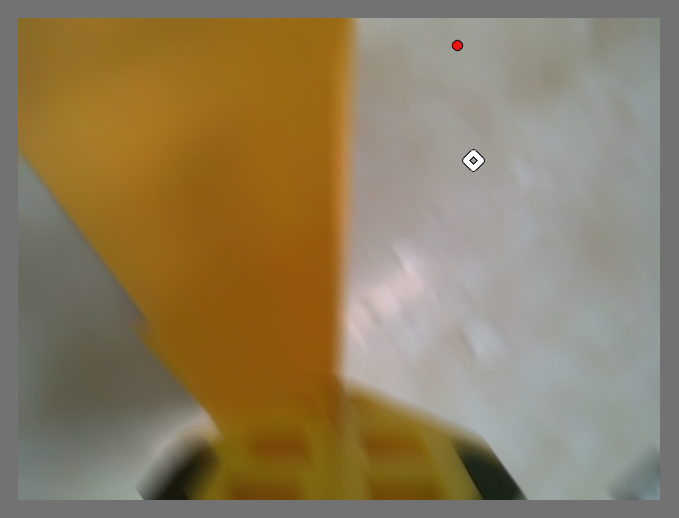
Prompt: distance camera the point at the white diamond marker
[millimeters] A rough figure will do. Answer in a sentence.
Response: Along the camera's viewing axis, the point at the white diamond marker is 121 mm out.

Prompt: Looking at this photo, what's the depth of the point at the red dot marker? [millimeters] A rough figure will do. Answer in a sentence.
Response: The depth of the point at the red dot marker is 113 mm.

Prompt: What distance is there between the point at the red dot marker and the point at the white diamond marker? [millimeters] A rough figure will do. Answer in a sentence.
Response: The point at the red dot marker and the point at the white diamond marker sit about 33 mm from each other.

